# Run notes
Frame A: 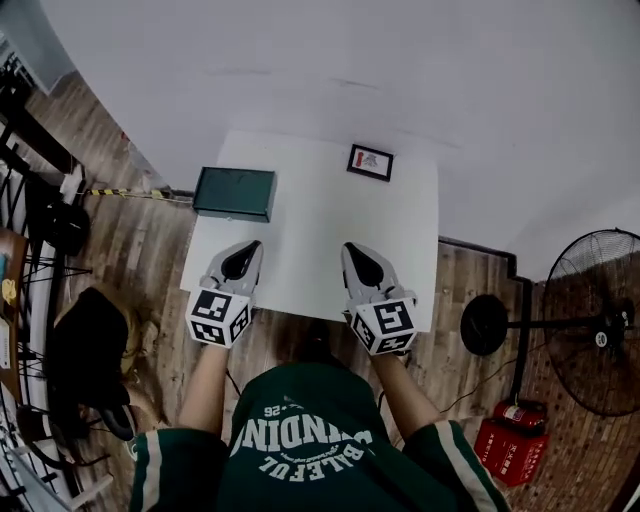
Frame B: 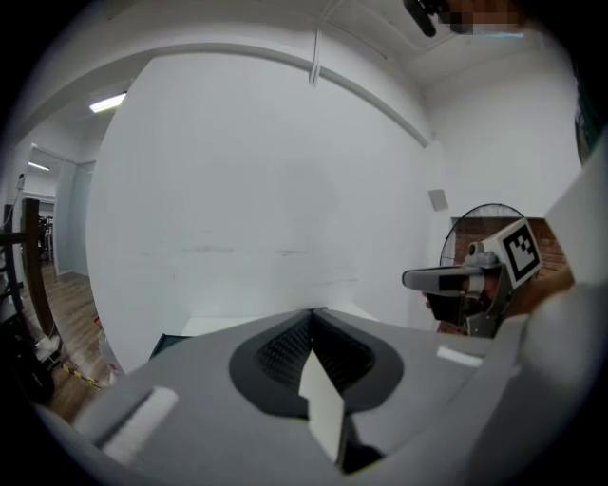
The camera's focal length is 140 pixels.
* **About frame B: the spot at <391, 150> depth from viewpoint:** 81 centimetres.
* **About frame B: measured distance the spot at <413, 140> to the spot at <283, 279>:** 157 centimetres.
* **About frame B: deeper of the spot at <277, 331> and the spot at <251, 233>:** The spot at <251, 233>.
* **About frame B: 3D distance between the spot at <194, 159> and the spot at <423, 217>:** 155 centimetres.
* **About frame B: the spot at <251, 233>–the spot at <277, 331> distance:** 50 centimetres.
